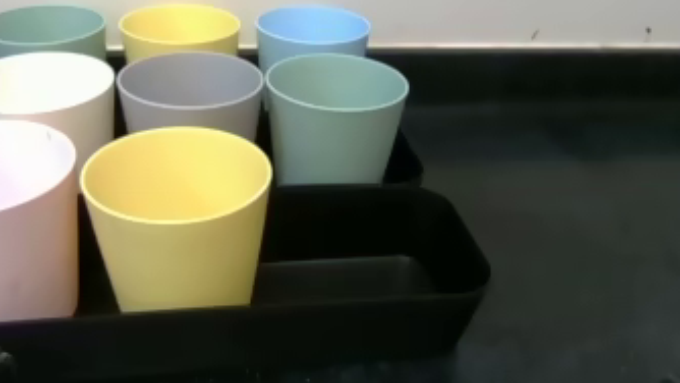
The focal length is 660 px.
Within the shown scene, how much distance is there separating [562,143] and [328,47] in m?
0.207

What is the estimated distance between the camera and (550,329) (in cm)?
33.0

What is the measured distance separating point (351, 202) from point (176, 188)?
0.090 meters

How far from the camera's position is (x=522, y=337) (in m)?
0.324

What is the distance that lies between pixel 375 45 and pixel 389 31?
1.5 cm

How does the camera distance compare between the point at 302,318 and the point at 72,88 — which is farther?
the point at 72,88

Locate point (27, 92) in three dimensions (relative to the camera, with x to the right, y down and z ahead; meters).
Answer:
(-0.168, -0.053, 0.344)

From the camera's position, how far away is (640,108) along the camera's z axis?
56.3 cm

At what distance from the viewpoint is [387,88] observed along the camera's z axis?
0.370 meters

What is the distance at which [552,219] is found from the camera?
1.350ft

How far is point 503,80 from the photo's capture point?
0.522 metres

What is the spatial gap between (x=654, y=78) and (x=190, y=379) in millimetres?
452

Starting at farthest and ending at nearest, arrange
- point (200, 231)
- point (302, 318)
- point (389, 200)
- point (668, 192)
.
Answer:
point (668, 192) > point (389, 200) > point (302, 318) > point (200, 231)

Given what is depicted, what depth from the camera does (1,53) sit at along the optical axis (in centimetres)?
37.4

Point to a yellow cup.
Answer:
(178,212)

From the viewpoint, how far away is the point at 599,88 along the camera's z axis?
545mm

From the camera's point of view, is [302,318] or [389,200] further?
[389,200]

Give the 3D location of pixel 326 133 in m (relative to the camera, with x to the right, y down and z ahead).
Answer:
(-0.007, -0.029, 0.331)

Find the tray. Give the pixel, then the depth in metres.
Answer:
(371, 269), 0.351 metres
